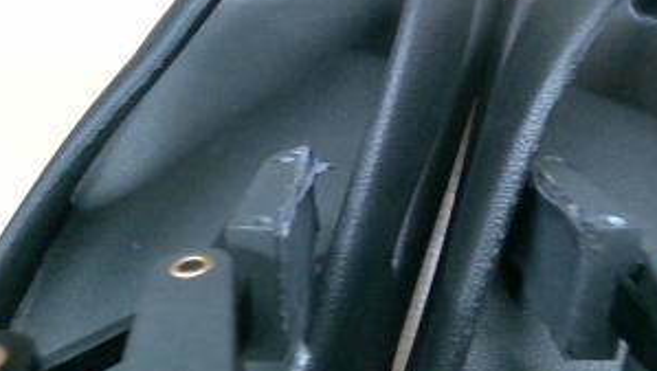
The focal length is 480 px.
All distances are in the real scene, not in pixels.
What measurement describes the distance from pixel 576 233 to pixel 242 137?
0.348ft

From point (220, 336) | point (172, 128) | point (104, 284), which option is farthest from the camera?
point (172, 128)

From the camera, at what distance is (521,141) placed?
7.5cm

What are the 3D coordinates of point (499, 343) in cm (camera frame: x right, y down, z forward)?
(3.4, 3.2, 9.5)

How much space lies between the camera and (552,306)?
77 millimetres

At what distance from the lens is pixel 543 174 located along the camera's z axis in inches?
3.28

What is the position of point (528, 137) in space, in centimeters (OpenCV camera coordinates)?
(3.3, -0.8, 7.5)

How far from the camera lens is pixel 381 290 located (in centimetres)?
8.5

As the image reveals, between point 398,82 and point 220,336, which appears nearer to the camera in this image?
point 220,336

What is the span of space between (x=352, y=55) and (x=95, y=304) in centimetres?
10.2

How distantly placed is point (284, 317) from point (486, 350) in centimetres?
4.5

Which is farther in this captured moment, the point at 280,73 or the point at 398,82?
the point at 280,73

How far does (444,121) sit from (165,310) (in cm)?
5.6

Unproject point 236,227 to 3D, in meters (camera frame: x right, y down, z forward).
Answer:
(-0.014, 0.006, 0.075)

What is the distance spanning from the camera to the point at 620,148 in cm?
11.8

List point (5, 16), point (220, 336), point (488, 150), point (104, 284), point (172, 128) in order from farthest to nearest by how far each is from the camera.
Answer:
point (5, 16) > point (172, 128) > point (104, 284) > point (488, 150) > point (220, 336)

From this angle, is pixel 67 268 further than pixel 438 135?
Yes

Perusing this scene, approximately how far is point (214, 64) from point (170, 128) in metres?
0.03

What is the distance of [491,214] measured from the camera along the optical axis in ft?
0.25

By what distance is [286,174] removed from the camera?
0.297 feet

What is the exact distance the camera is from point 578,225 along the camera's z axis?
6.9 cm

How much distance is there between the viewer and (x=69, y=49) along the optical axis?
8.12 inches
